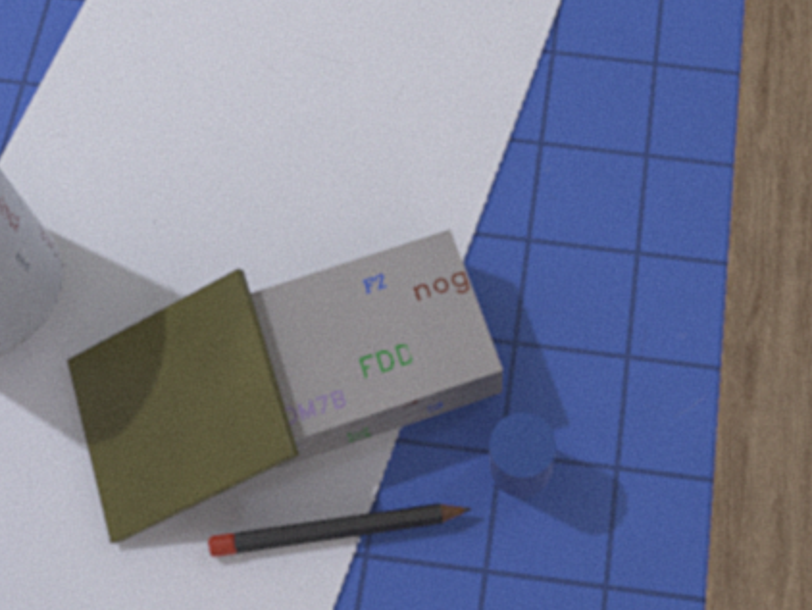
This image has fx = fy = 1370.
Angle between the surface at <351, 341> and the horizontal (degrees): 0 deg
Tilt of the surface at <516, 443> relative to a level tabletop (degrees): 0 deg
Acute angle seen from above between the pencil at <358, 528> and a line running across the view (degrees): 7 deg
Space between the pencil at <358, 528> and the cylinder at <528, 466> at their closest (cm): 1.6 centimeters
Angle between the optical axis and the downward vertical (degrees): 21 deg
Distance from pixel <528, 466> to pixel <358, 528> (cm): 8.0 centimeters
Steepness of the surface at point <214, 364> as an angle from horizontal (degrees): 24 deg
